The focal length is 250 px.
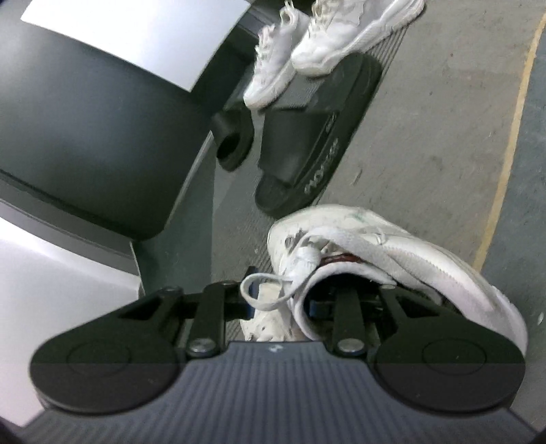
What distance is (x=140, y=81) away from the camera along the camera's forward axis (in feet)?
2.366

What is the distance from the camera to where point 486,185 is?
0.148m

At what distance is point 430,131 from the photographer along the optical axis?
204 millimetres

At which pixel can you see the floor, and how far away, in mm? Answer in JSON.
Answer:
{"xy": [427, 143], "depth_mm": 204}

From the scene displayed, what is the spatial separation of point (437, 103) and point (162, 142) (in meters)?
0.883

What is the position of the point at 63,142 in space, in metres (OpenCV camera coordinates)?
(-0.801, -0.279, 0.674)

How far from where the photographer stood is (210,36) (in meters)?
0.610

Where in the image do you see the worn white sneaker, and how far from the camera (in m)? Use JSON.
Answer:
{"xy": [382, 253], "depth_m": 0.098}

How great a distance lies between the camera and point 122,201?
0.858 m

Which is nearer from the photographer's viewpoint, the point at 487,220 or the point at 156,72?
the point at 487,220

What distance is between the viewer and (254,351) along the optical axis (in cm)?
5.6

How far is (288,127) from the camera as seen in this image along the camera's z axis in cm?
30.3

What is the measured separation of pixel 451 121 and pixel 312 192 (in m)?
0.182

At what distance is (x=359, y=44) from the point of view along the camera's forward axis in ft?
1.020

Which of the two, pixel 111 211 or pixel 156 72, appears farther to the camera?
pixel 111 211

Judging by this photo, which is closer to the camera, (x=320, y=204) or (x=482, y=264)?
(x=482, y=264)

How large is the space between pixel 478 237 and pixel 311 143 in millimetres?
208

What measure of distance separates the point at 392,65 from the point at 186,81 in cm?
60.5

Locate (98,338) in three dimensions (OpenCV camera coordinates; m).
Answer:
(-0.048, 0.033, 0.050)
